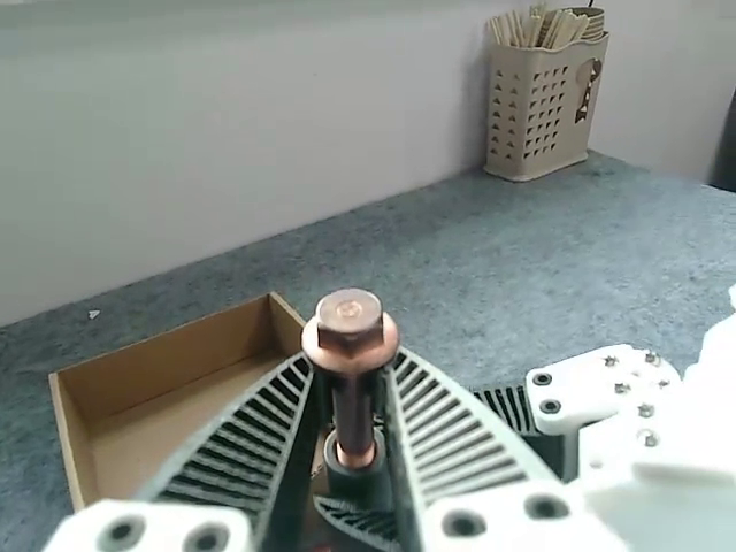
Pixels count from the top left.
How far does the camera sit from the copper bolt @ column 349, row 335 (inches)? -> ~4.2in
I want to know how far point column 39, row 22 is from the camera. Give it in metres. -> ~0.409m
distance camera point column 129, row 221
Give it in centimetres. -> ~51.9cm
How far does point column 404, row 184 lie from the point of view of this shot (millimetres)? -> ~687mm
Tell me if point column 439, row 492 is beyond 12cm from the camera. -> no
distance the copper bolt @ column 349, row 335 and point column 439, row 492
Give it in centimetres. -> ~3.7cm
